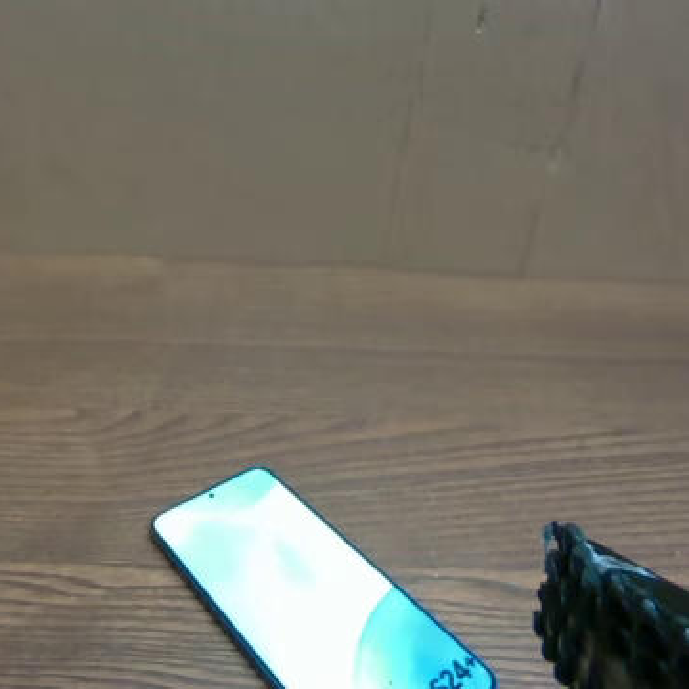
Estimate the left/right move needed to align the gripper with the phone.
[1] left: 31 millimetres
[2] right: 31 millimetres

2

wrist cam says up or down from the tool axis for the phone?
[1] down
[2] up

1

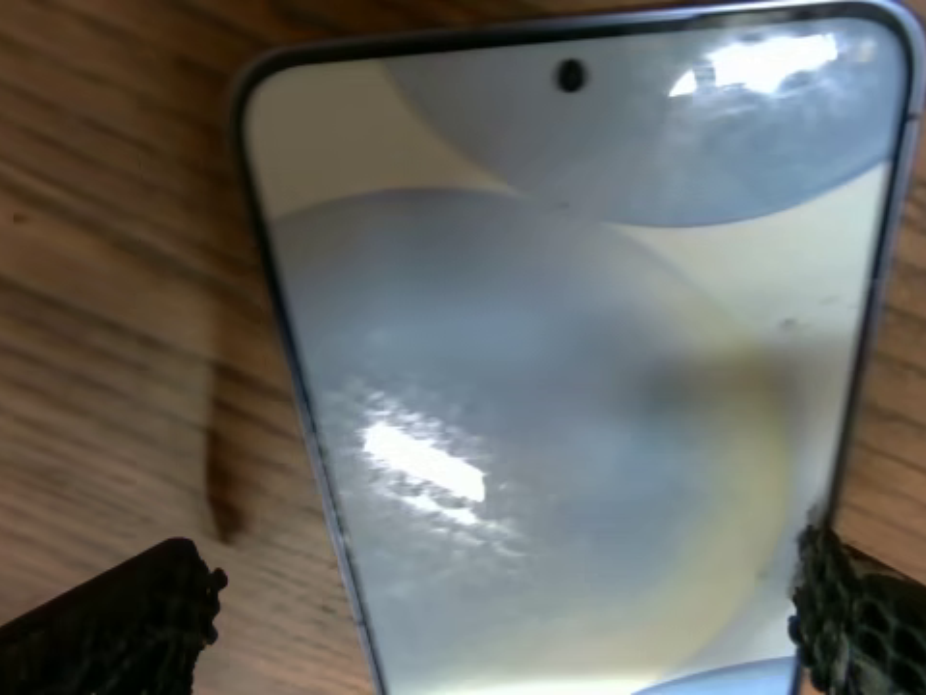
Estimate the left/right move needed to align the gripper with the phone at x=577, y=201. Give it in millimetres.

Right: 9 millimetres

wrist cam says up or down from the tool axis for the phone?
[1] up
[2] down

1

